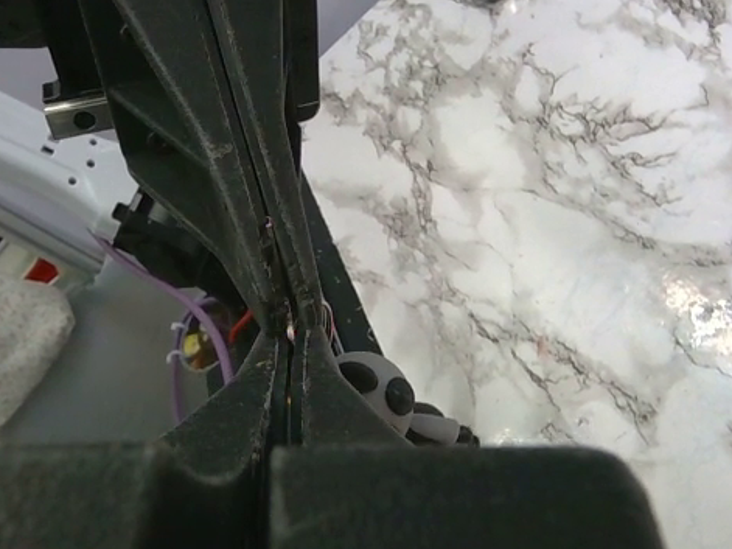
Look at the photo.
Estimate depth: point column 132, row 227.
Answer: 16.8 in.
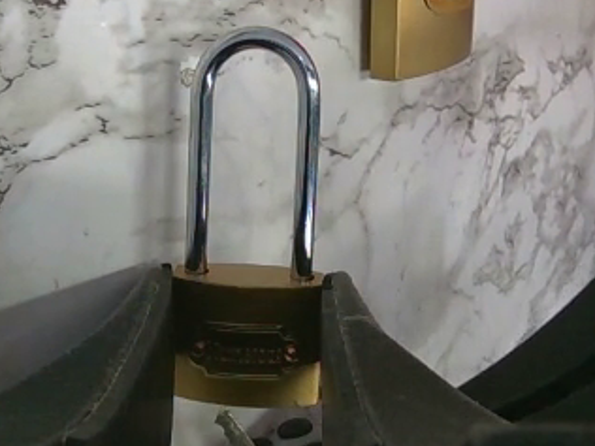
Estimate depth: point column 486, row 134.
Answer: 12.3 in.
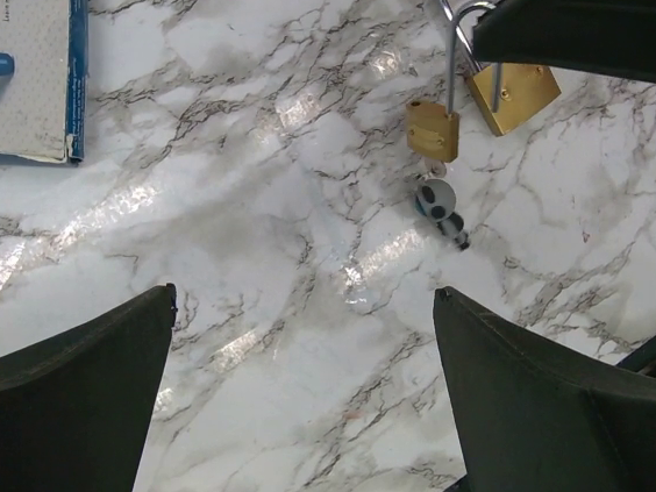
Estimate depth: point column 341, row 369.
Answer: 11.8 in.
